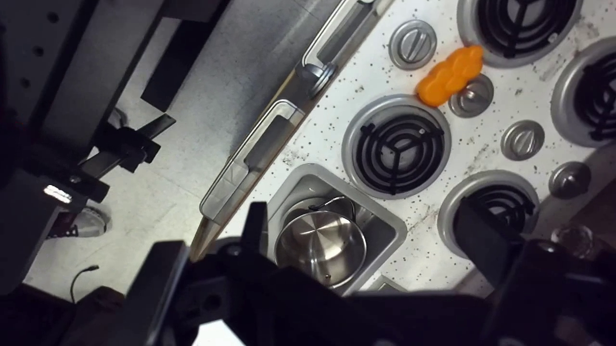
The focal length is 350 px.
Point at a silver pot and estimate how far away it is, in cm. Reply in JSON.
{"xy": [321, 240], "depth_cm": 52.3}
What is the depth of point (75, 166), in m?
0.278
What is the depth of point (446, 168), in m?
0.466
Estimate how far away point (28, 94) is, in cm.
25.7
